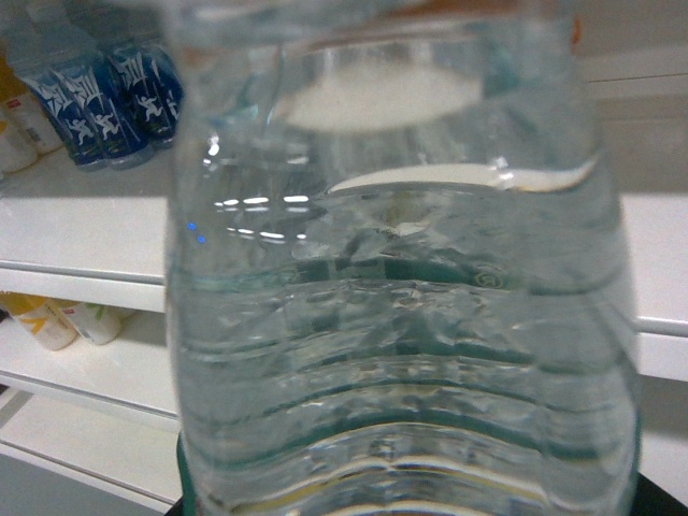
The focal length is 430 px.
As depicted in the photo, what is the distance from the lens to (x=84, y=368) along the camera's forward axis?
0.76 metres

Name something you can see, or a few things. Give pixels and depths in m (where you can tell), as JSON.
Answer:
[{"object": "water bottle", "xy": [398, 291]}, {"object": "shelf lip", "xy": [87, 280], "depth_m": 0.423}]

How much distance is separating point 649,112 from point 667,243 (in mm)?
236

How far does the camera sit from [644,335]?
0.782 ft

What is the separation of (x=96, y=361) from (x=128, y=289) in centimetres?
46.9

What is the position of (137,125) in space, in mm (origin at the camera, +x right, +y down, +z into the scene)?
(-315, -209, 626)

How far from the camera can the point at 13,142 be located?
721 millimetres

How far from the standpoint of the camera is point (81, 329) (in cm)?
76.8

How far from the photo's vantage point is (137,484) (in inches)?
27.56

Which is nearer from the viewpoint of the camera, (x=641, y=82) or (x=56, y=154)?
(x=641, y=82)

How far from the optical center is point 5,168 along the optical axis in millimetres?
730

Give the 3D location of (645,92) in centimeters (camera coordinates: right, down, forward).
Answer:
(31.2, -18.7, 45.8)

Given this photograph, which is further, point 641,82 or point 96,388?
point 96,388

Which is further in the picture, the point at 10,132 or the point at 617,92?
the point at 10,132

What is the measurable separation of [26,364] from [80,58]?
0.58 metres

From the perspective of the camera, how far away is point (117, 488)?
71.4 centimetres

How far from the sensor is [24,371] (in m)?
0.79

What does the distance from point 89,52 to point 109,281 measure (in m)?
0.34
